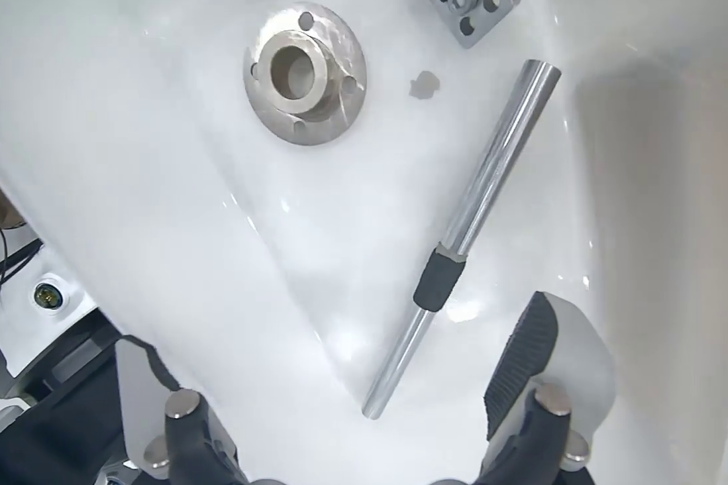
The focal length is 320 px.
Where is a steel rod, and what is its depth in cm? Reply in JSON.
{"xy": [475, 221], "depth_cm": 16.0}
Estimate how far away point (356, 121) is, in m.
0.15
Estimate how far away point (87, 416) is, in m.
0.58
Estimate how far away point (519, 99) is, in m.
0.14
